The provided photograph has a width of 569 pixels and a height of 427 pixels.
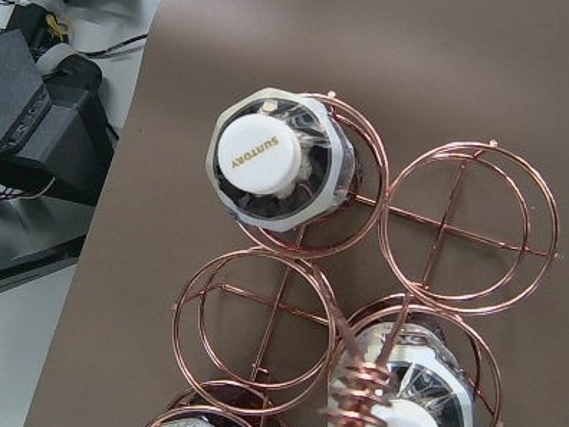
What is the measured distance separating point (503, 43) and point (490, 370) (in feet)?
0.712

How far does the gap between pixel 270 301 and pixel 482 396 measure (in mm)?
151

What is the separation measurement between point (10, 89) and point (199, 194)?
0.152 m

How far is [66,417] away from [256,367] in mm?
142

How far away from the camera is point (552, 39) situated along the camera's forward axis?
0.448m

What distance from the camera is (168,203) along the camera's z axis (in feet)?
1.538

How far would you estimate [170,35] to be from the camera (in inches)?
18.44

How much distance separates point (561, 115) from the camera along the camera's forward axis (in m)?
0.448

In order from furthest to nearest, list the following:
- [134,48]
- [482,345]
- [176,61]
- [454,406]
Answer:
[134,48] → [176,61] → [482,345] → [454,406]

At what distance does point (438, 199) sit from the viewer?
455mm

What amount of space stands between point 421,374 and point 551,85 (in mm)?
258

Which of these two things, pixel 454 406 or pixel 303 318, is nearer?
pixel 454 406

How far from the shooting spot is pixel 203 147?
46.8 centimetres

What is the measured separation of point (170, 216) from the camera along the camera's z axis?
1.537ft

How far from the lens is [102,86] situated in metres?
0.574

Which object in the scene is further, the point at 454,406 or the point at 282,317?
the point at 282,317

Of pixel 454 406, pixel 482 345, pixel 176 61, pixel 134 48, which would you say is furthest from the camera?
pixel 134 48

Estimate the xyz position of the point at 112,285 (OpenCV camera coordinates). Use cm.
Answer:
(-12.2, 5.1, 47.2)

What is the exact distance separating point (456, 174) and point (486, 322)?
0.100 metres

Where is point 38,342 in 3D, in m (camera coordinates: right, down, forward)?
(-0.214, 0.112, 0.577)

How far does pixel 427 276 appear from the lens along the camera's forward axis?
45.2 cm

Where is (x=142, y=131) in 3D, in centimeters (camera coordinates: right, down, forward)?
(-10.1, -5.8, 47.0)

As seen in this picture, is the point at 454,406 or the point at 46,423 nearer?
the point at 454,406
